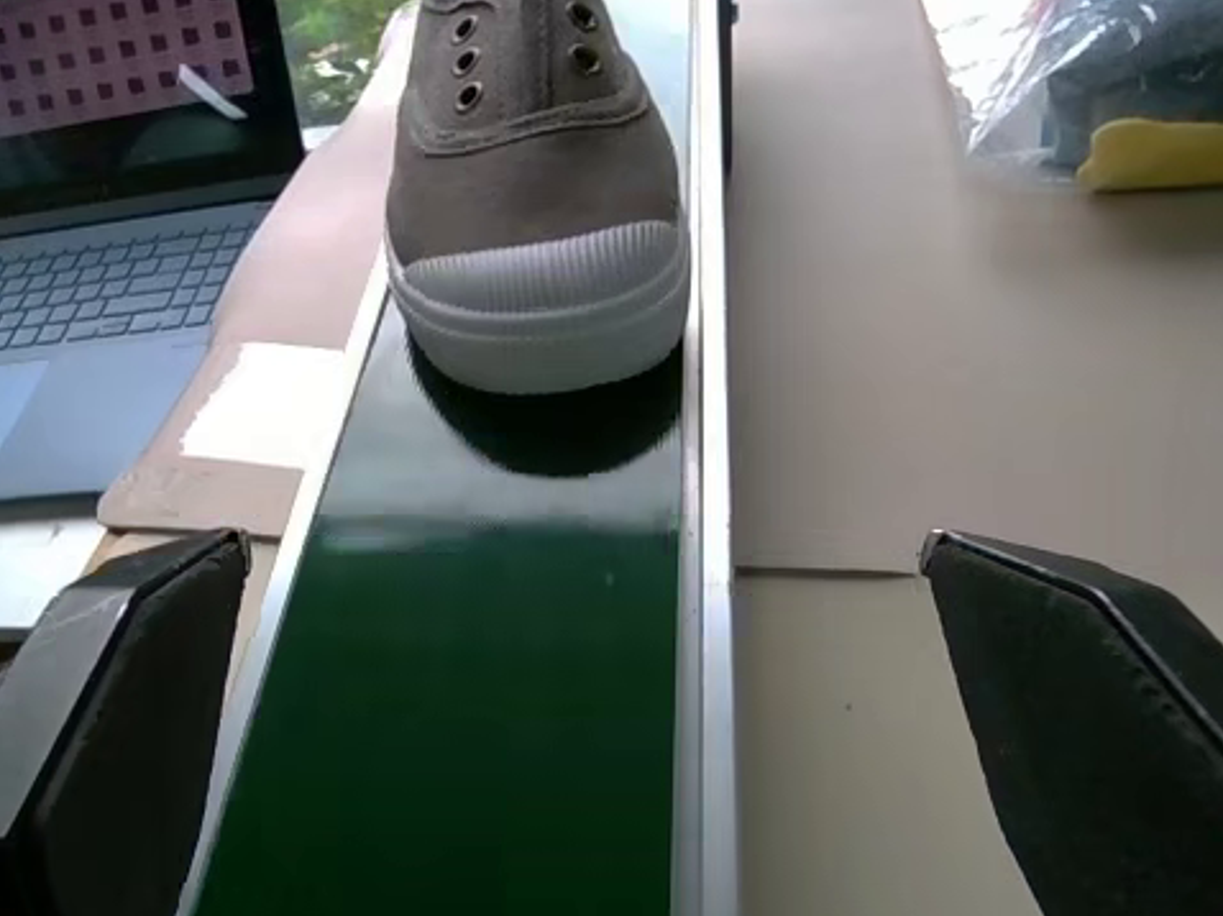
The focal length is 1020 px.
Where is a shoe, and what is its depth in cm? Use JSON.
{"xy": [538, 239], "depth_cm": 21.3}
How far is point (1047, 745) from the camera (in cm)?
8.2
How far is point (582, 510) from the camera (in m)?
0.202
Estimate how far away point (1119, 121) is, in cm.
32.8
